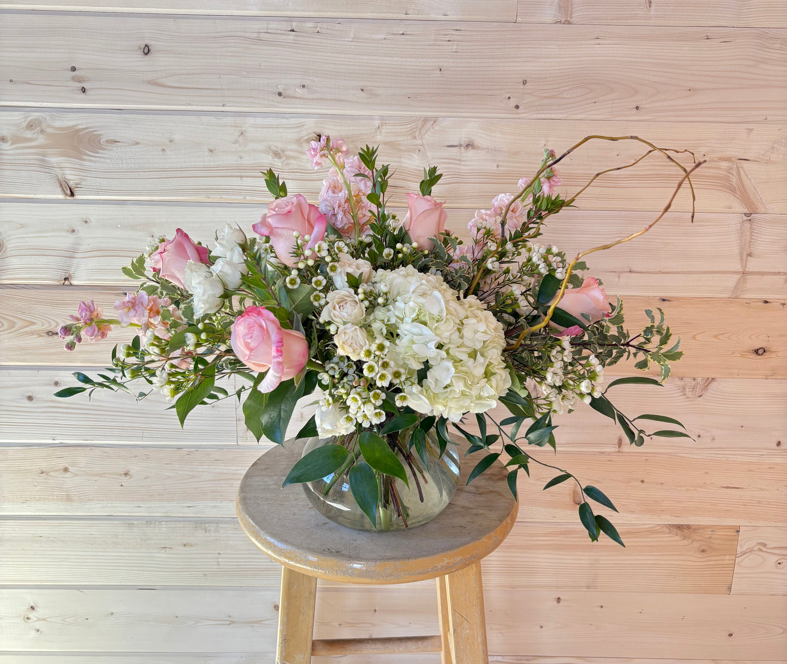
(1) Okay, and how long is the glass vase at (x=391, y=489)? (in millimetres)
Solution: about 188 mm
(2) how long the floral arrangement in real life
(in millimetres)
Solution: about 661 mm
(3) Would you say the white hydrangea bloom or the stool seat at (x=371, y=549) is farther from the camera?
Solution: the stool seat
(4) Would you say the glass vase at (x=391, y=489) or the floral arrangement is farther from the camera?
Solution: the glass vase
